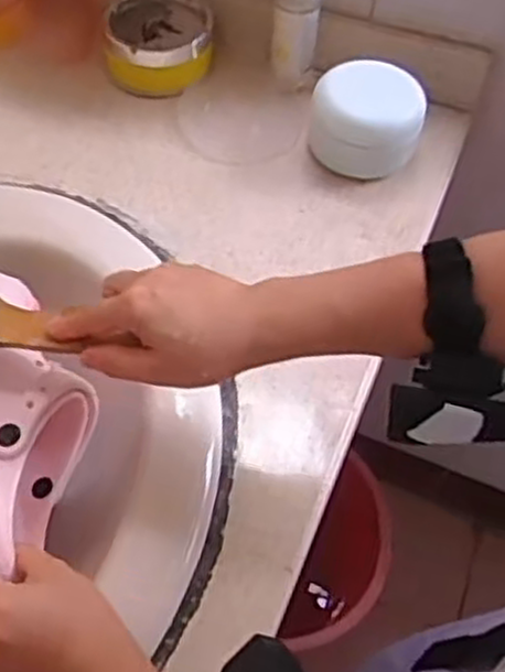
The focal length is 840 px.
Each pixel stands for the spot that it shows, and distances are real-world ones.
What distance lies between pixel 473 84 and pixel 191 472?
0.43 metres

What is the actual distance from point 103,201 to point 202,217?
84 mm

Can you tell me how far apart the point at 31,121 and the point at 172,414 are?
1.051ft

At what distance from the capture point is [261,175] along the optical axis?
0.71m

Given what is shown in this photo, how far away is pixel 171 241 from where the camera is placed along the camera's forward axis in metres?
0.67

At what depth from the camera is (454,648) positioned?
0.70 m

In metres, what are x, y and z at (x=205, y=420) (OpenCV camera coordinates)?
(-0.033, 0.057, 0.582)

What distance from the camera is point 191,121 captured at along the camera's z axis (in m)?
0.75

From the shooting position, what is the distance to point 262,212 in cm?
69.1

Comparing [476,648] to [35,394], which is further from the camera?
[476,648]

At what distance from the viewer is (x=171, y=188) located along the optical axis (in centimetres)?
69.6

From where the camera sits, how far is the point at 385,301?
0.44m

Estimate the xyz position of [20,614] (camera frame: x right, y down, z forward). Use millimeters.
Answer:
(-121, 144, 439)

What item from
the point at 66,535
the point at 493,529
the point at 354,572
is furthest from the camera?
the point at 493,529

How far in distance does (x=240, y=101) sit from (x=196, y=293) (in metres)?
0.36

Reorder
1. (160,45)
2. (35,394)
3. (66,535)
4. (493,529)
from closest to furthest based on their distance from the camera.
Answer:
1. (35,394)
2. (66,535)
3. (160,45)
4. (493,529)

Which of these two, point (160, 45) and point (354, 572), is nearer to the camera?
point (160, 45)

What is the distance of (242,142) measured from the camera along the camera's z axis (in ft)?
2.40

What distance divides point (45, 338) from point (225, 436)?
144mm

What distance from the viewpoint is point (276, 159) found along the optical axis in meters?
0.72

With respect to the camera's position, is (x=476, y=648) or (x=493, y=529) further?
(x=493, y=529)

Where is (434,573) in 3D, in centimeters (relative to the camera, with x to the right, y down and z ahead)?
(27.1, 35.6, 134.9)

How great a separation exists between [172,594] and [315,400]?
0.16 m
